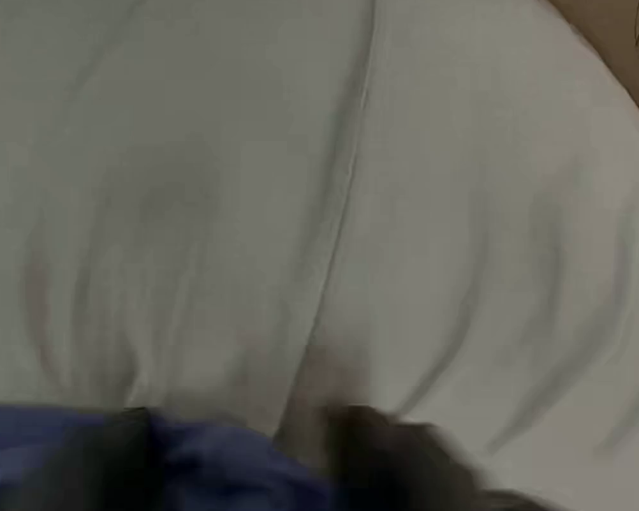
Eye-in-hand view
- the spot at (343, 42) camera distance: 7.2 inches
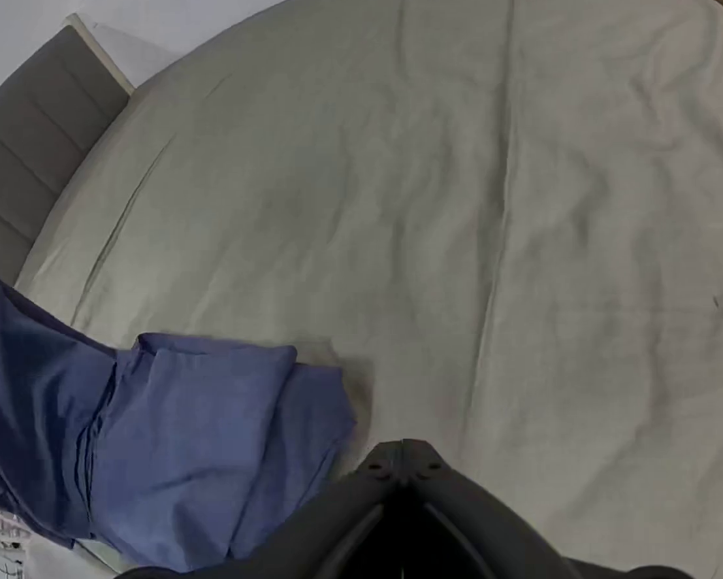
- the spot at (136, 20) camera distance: 32.6 inches
